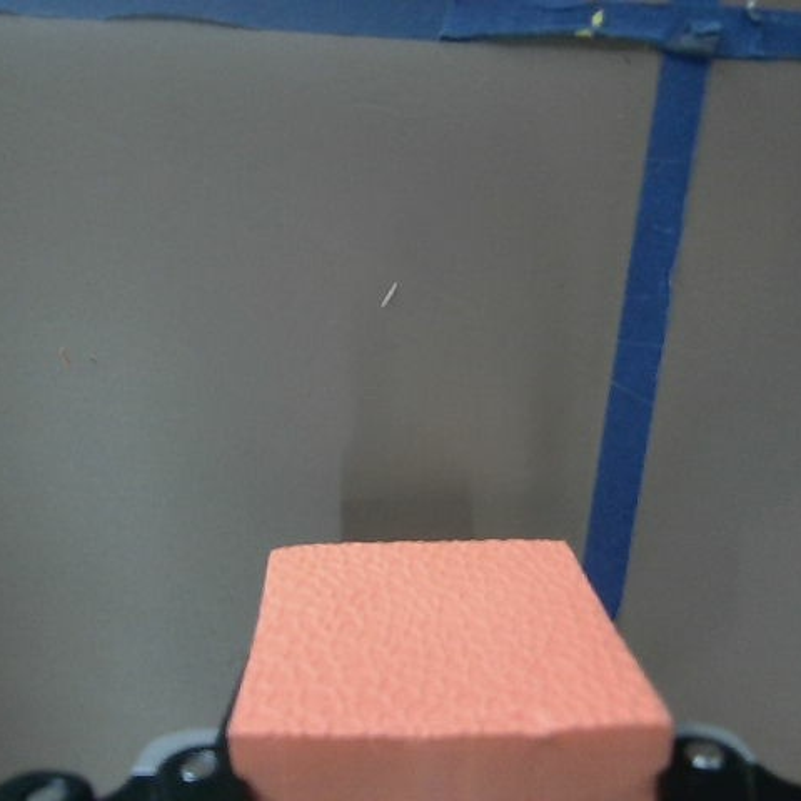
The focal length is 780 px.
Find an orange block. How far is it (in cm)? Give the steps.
Location: (421, 671)
Edge pixels: (246, 670), (639, 670)
Apparent size = 639 - 246 = 393 px
Physical size: about 5.9 cm
Distance from the camera = focal length * physical size / apparent size = 780 * 5.9 / 393 = 11.7 cm
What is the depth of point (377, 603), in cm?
13.2
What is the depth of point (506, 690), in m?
0.11
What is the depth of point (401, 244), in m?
0.17
